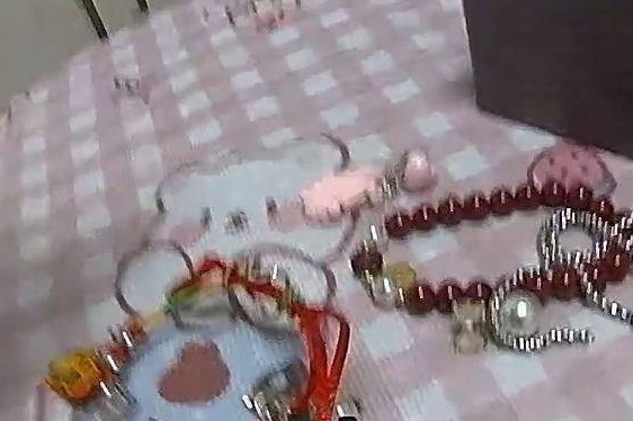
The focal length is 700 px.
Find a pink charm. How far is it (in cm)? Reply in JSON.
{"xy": [347, 194], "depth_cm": 20.9}
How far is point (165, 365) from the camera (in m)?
0.185
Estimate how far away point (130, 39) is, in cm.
33.4
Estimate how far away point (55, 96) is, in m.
0.314
